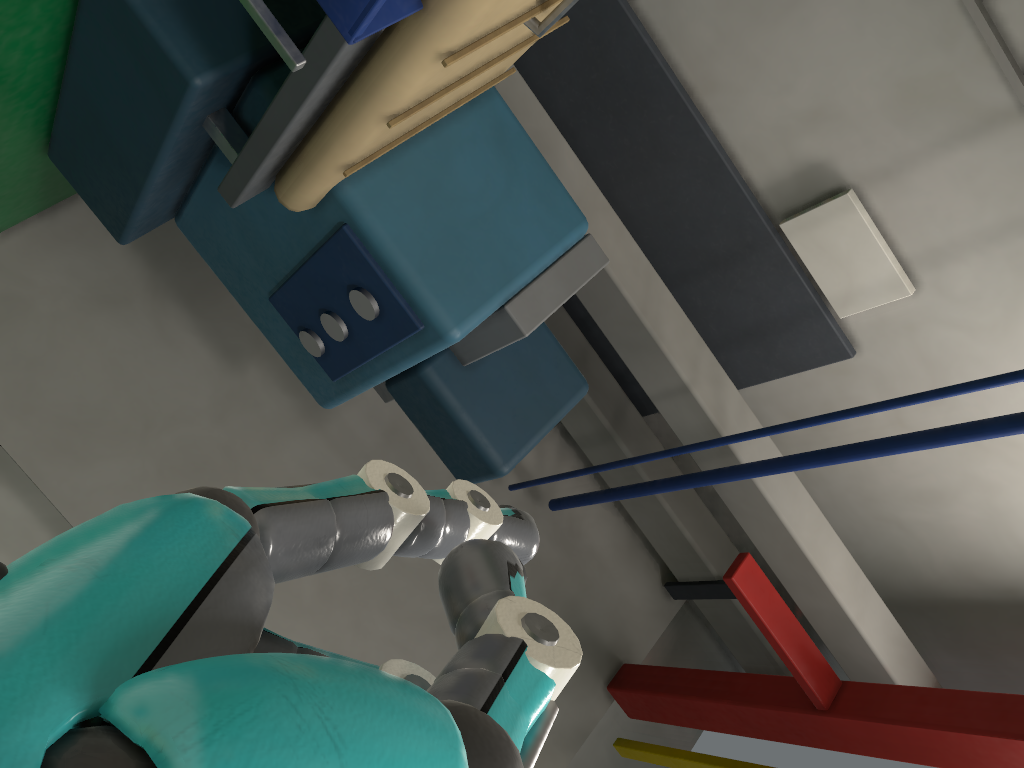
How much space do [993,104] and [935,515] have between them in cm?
204.4

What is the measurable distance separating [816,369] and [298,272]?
2.47 m

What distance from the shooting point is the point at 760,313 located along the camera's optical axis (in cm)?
407.3

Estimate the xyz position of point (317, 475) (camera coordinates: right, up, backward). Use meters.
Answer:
(-0.965, -0.454, -4.341)

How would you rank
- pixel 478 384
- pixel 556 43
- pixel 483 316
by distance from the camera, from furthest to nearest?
1. pixel 556 43
2. pixel 478 384
3. pixel 483 316

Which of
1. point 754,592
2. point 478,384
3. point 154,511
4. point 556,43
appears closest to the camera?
point 154,511

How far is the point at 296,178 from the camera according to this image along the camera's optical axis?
2550 mm

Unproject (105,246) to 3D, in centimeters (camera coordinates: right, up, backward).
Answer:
(-187.7, 63.5, -404.1)

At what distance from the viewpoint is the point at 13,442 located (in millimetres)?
3675

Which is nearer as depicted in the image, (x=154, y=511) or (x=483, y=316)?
(x=154, y=511)

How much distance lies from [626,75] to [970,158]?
1412mm

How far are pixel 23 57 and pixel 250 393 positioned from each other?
1939 millimetres

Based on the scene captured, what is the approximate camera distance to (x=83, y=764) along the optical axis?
0.169 feet

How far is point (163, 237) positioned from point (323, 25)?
100.35 inches

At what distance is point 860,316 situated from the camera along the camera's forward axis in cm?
381.5

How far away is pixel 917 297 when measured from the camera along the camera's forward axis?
3.59 meters

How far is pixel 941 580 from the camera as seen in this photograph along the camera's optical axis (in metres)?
4.44

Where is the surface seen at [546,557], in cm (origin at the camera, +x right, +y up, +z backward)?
(19.5, -98.1, -494.6)

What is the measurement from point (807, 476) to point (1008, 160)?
2.01 metres

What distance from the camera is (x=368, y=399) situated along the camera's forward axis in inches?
180.12

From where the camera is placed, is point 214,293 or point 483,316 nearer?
point 483,316

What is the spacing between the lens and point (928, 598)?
4570 mm

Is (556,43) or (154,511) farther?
(556,43)
